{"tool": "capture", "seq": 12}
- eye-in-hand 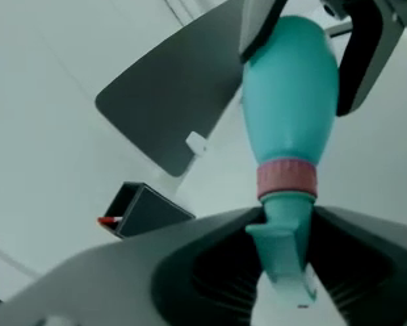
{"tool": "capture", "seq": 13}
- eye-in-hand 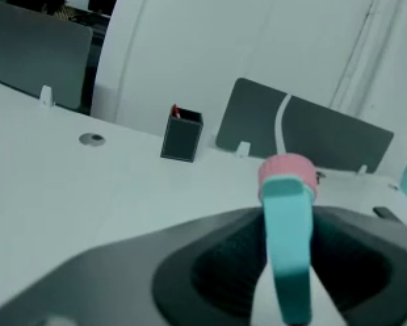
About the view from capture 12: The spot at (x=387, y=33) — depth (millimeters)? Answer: 79 mm
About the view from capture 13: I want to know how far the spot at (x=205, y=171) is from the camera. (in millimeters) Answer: 553 mm
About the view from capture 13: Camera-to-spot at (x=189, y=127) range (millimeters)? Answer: 515 mm
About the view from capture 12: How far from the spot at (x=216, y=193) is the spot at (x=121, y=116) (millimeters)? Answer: 229 mm
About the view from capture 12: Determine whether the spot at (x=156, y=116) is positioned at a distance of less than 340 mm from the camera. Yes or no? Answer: No
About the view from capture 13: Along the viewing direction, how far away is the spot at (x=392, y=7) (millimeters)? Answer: 511 mm
